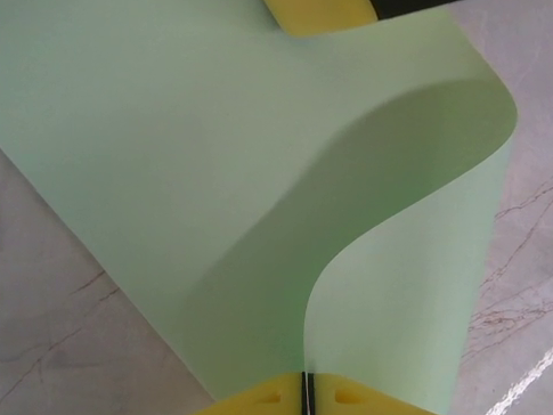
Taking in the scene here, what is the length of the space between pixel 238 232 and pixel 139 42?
0.139 ft

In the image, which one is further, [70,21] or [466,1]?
[466,1]

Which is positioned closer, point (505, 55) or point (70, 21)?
point (70, 21)

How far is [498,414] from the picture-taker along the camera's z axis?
0.398ft

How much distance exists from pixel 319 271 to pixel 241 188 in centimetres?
2.6

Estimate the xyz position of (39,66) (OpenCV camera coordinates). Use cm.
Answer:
(-4.3, -2.6, 8.5)

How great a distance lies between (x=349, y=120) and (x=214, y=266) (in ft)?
0.149

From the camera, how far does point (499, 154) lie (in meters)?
0.116

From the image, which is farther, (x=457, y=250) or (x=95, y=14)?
(x=457, y=250)

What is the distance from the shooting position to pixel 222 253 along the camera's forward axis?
97 millimetres

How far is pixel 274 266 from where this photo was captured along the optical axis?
0.100 m

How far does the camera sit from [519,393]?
12.3 centimetres

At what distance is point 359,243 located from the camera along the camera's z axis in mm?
104

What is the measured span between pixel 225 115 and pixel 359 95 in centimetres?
3.2

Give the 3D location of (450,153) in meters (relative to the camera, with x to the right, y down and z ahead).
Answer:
(0.044, -0.014, 0.111)

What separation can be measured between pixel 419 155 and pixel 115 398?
0.087 metres

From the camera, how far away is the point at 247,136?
98 millimetres

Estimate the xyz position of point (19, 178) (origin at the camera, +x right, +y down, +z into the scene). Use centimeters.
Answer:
(-4.8, -0.5, 8.6)

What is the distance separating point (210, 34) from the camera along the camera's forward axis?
0.095 meters

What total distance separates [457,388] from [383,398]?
0.184 ft

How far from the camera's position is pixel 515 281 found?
4.78 inches
